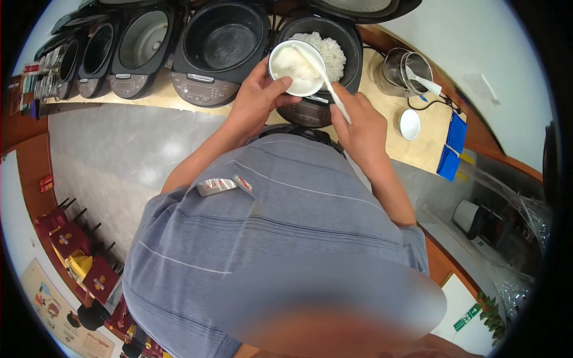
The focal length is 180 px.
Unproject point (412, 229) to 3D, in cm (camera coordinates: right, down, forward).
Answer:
(29.9, 13.4, 30.6)

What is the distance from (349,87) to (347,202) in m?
0.31

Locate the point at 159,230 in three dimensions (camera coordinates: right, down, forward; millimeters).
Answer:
(-145, 76, 182)

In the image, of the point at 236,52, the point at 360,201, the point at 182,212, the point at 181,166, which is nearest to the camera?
the point at 182,212

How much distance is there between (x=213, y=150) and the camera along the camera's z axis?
1.014ft

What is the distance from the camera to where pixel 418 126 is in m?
0.54

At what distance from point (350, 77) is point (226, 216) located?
41.7 cm

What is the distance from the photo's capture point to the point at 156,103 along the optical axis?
1.706 feet

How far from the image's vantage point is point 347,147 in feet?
1.01

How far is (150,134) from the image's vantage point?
1286mm

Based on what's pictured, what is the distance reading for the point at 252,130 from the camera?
326 mm

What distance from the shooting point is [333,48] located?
0.41 meters

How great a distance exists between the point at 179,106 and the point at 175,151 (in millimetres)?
990

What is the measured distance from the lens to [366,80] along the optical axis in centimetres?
53.7

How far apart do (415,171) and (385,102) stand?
1180mm

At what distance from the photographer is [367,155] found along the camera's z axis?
290mm

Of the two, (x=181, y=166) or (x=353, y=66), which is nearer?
(x=181, y=166)

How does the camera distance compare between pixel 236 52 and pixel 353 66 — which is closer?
pixel 353 66

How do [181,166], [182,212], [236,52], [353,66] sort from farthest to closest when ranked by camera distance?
1. [236,52]
2. [353,66]
3. [181,166]
4. [182,212]

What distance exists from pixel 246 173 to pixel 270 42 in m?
0.36

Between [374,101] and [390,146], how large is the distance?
18.5 cm

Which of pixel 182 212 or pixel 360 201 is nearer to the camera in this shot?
pixel 182 212

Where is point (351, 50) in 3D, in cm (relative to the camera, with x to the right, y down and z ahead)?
(19.3, -30.6, 37.4)
